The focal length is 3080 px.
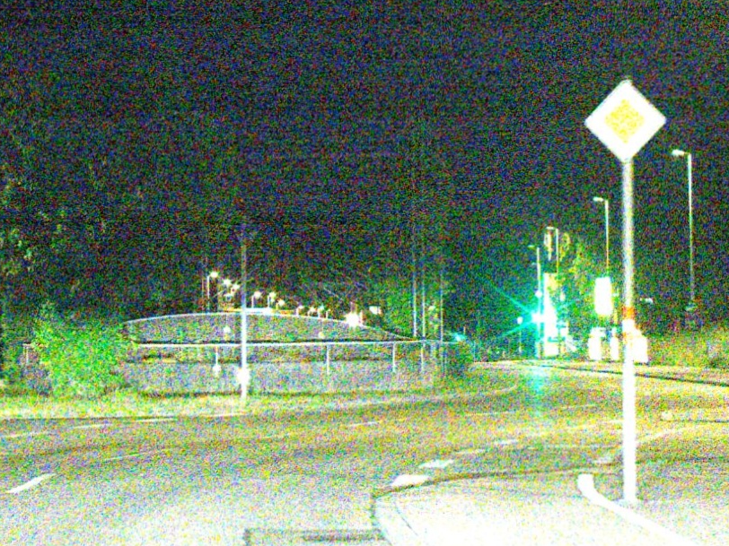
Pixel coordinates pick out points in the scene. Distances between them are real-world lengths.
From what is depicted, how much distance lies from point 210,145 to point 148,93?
1415 mm

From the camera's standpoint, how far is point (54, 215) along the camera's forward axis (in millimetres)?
51496

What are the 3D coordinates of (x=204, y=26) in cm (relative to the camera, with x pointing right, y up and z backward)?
(-273, 417, -5234)

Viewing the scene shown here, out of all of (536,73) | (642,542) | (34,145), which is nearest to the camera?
(642,542)

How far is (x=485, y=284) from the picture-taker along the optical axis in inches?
2823

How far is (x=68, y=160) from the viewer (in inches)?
1997

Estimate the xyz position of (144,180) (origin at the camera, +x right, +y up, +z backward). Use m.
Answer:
(-3.62, 1.52, -50.55)

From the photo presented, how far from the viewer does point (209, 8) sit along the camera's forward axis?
5189cm

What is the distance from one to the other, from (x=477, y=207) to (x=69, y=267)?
20203 millimetres

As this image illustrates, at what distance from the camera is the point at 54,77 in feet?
167

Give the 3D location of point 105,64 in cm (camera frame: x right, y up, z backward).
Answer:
(-429, 345, -5095)

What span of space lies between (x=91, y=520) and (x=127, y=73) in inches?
1211

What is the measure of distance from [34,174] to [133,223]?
6.08 feet

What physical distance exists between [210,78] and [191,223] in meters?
2.57

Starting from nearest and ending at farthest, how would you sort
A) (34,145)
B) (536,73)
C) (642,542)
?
1. (642,542)
2. (536,73)
3. (34,145)

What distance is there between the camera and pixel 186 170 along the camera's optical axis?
1991 inches

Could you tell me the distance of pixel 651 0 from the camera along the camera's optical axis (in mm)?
21852

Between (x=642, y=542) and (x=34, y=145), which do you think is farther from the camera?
(x=34, y=145)

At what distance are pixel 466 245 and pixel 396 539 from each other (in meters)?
52.2

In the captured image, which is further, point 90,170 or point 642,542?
point 90,170

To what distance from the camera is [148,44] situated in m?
51.8

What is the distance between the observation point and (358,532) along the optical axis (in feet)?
66.2
